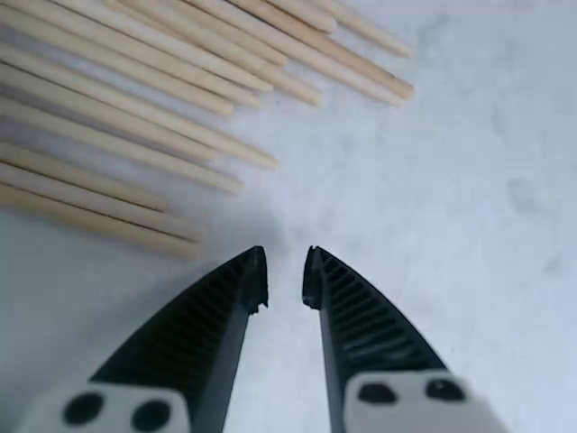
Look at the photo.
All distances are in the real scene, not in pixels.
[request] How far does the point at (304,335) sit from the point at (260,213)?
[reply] Approximately 4.8 centimetres
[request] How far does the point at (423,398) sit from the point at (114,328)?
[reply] Approximately 10.1 centimetres
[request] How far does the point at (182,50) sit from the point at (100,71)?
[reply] Approximately 2.7 centimetres
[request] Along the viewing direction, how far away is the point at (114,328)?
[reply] Approximately 13.2 centimetres
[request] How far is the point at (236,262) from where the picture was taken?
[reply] Approximately 12.5 centimetres
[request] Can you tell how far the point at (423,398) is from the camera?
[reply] Approximately 7.5 centimetres
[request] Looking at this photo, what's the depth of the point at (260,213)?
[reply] Approximately 14.7 centimetres
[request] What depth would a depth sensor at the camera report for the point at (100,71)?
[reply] Approximately 13.2 centimetres
